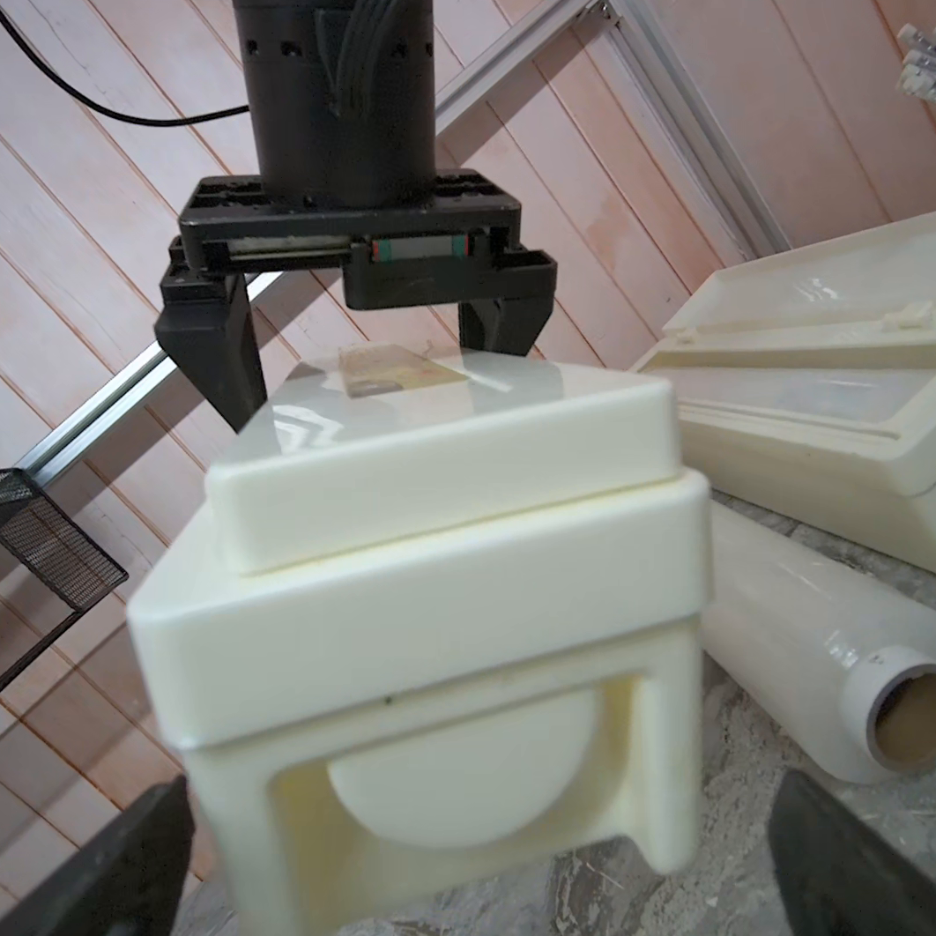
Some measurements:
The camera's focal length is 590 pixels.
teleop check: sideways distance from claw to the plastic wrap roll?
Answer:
12.6 centimeters right
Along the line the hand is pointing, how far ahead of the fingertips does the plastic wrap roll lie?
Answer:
roughly 10.0 centimeters
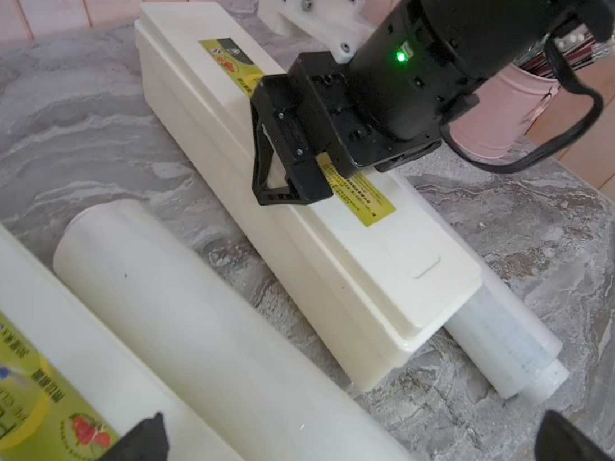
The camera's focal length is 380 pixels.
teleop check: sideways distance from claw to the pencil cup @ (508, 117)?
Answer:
18.5 centimeters right
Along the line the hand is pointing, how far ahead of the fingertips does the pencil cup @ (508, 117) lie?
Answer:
roughly 37.7 centimeters
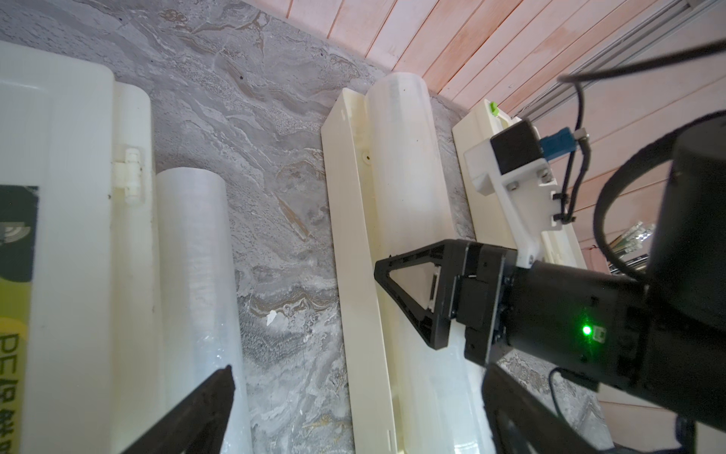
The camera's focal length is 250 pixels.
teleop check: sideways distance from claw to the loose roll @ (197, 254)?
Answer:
10.8 centimeters left
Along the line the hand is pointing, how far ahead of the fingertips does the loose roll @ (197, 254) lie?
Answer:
roughly 8.6 centimeters
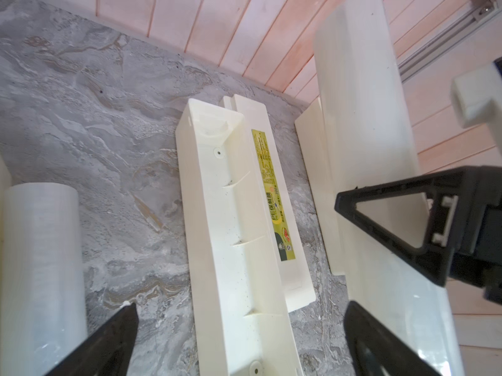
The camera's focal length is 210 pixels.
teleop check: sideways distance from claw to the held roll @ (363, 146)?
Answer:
10.7 centimeters right
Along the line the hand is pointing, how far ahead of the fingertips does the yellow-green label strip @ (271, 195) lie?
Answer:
roughly 22.2 centimeters
